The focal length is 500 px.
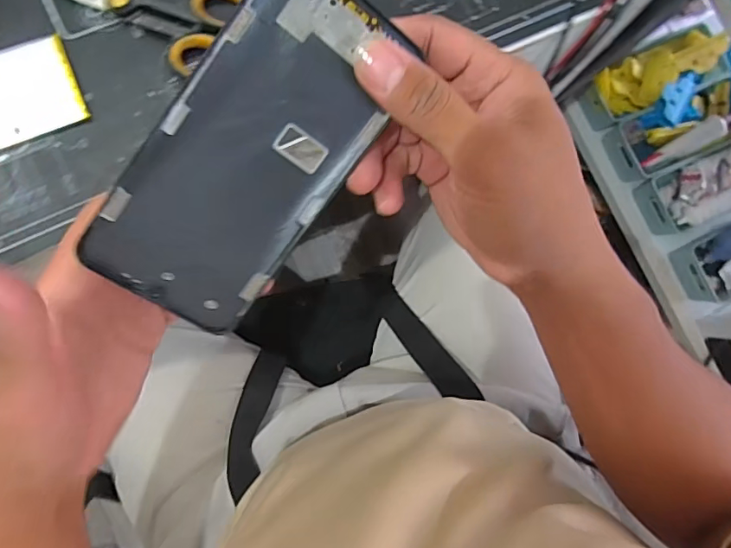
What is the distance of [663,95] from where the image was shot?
2.457 feet

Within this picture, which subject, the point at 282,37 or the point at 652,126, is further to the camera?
the point at 652,126

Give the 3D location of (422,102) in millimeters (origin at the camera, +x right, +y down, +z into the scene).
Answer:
(22, -66, 185)

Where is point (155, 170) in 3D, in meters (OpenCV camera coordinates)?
(-0.084, -0.042, 0.198)

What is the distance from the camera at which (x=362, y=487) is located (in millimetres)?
295

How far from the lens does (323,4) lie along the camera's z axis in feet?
0.61

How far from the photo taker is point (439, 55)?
0.20 metres

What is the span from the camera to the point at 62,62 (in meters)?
0.32

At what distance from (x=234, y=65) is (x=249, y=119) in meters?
0.02

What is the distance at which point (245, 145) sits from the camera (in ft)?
0.65

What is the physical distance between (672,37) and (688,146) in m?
0.18

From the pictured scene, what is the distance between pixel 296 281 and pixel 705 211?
0.78 meters

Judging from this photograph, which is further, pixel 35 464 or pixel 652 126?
pixel 652 126

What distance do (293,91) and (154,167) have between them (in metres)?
0.06

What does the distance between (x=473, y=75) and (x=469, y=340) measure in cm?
33.1

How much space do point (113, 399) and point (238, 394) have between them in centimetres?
24.3

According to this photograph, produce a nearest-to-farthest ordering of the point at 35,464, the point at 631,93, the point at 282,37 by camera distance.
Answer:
the point at 282,37
the point at 35,464
the point at 631,93

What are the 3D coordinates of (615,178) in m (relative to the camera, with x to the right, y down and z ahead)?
(0.434, -0.168, 0.837)

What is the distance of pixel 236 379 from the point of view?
0.51m

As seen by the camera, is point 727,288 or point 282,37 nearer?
point 282,37

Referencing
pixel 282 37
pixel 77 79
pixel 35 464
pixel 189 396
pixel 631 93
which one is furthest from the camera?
pixel 631 93

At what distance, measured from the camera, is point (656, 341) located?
25.8 centimetres

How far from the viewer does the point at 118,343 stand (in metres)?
0.26
